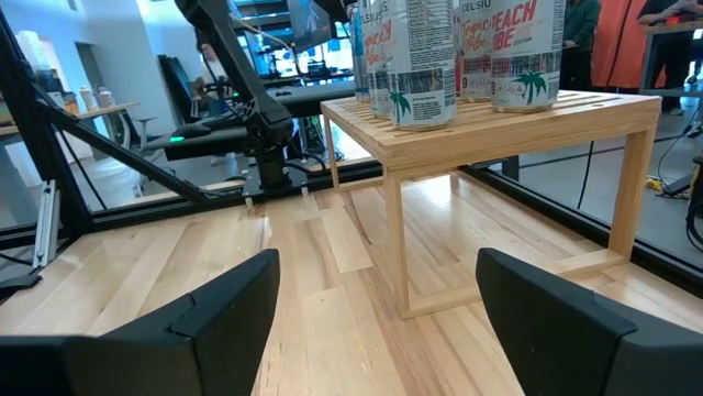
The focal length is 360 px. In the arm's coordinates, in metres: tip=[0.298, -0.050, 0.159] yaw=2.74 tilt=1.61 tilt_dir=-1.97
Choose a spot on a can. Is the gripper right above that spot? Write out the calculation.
Can: pixel (528, 20)
Going straight down, the gripper lands: below the picture
Gap right in the picture ≈ 0.144 m
Gap up in the picture ≈ 0.218 m
Picture right, in the arm's axes = (cos(yaw), sin(yaw)) = (cos(2.74), sin(2.74)) = (-0.920, 0.391)
Picture up, in the arm's axes = (-sin(yaw), cos(yaw)) = (-0.391, -0.920)
Move = gap right × picture right + gap up × picture up = 0.144 × (-0.920, 0.391) + 0.218 × (-0.391, -0.920) = (-0.218, -0.144) m
New position = tip + move = (0.298, -0.050) + (-0.218, -0.144) = (0.080, -0.194) m
Distance to move = √((-0.218)² + (-0.144)²) = 0.261 m
Lined up (within 0.02 m)? 0.261 ≥ 0.02, so no
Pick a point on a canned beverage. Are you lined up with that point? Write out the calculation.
Canned beverage: pixel (475, 15)
Going straight down, the gripper lands: below the picture
Gap right in the picture ≈ 0.132 m
Gap up in the picture ≈ 0.313 m
Picture right, in the arm's axes = (cos(yaw), sin(yaw)) = (cos(2.74), sin(2.74)) = (-0.920, 0.391)
Picture up, in the arm's axes = (-sin(yaw), cos(yaw)) = (-0.391, -0.920)
Move = gap right × picture right + gap up × picture up = 0.132 × (-0.920, 0.391) + 0.313 × (-0.391, -0.920) = (-0.244, -0.236) m
New position = tip + move = (0.298, -0.050) + (-0.244, -0.236) = (0.054, -0.286) m
Distance to move = √((-0.244)² + (-0.236)²) = 0.339 m
Lined up (within 0.02 m)? 0.339 ≥ 0.02, so no
